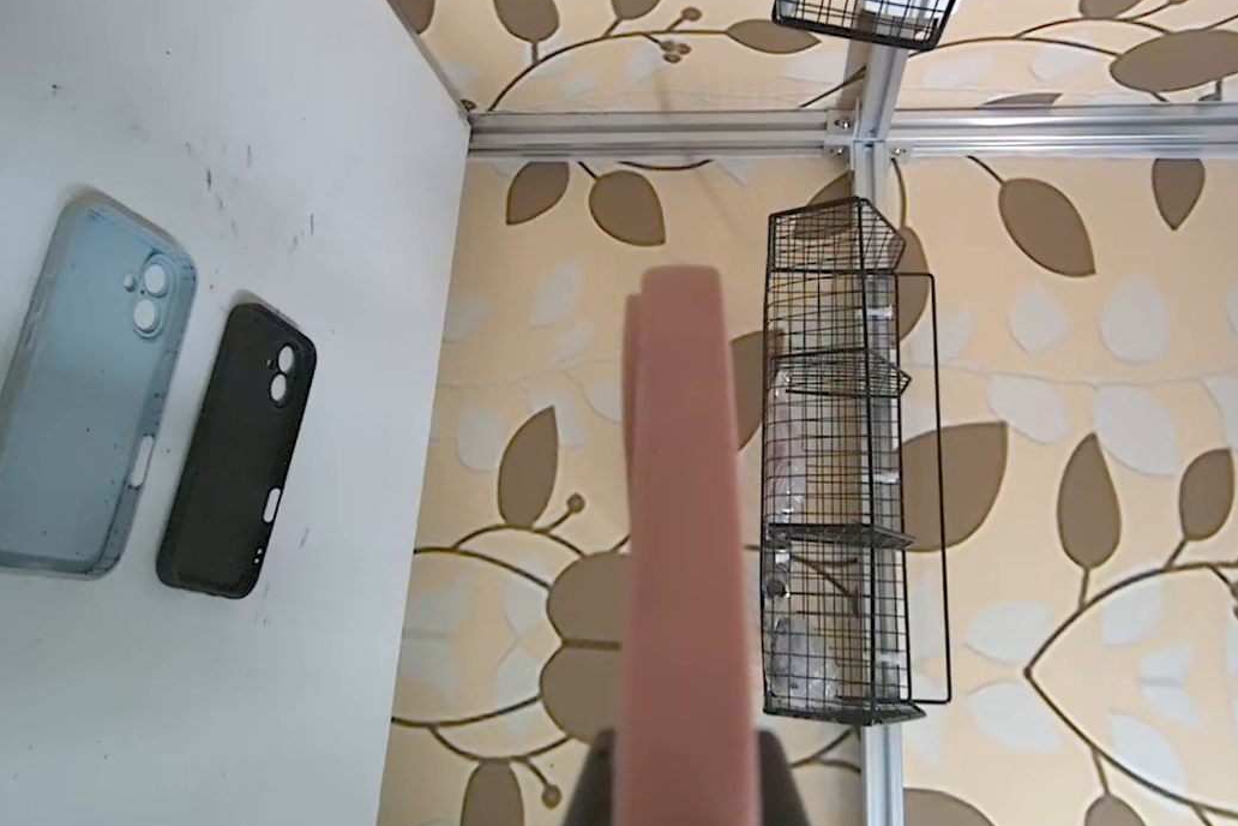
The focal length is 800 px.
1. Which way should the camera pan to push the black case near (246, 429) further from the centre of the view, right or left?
right
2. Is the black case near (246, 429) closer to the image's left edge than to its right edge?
yes
